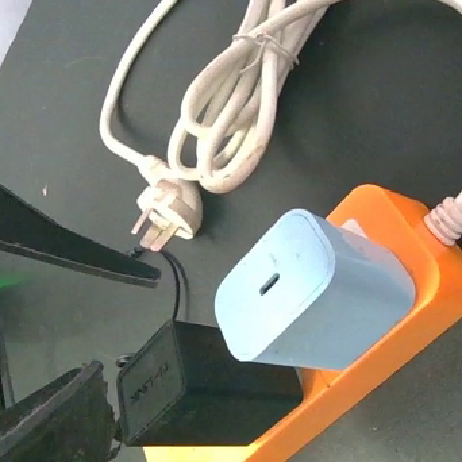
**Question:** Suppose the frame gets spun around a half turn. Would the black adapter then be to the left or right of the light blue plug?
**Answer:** right

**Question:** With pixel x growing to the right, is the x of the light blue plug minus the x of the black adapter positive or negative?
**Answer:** positive

